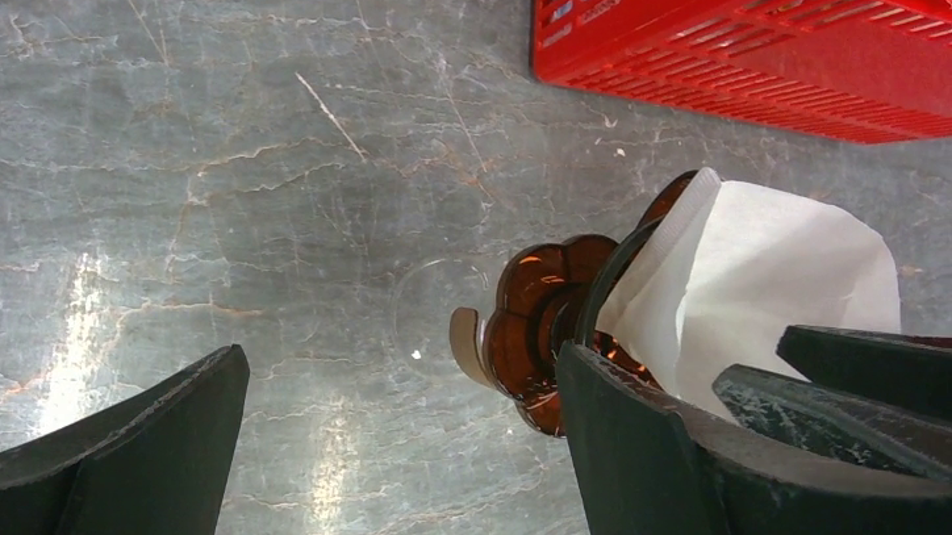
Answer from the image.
- Could you estimate how far the amber dripper is from the camera?
Options: 54.6 cm | 25.2 cm
- 25.2 cm
- Horizontal alignment with the amber dripper requires moving which way, left or right?
Options: left | right
- right
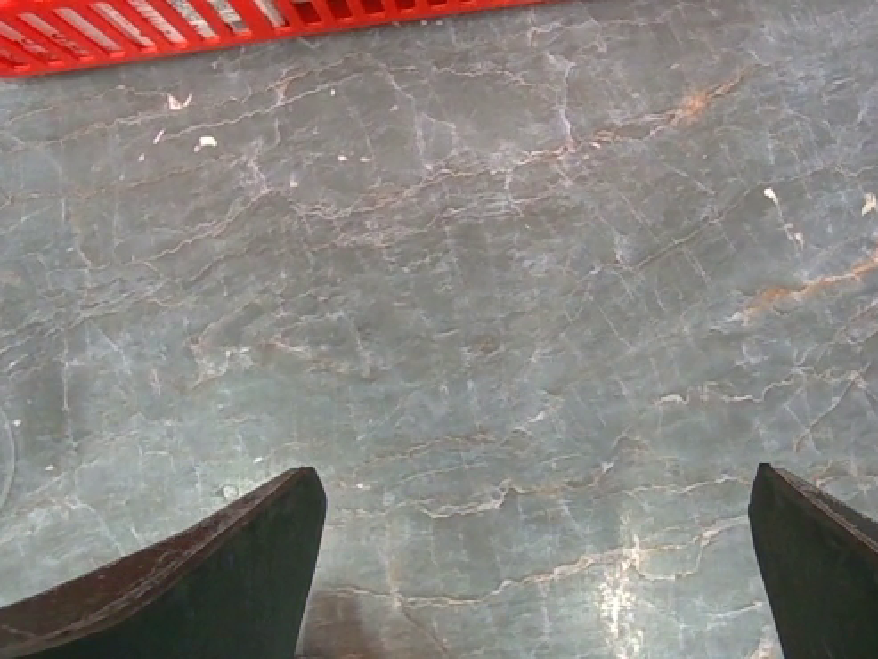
- Could you estimate how far the red basket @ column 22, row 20 is from the camera?
Options: 66.7 cm | 14.1 cm | 6.5 cm | 30.7 cm
- 30.7 cm
- Horizontal alignment with the red basket requires moving which way, left or right?
Options: left | right
- left
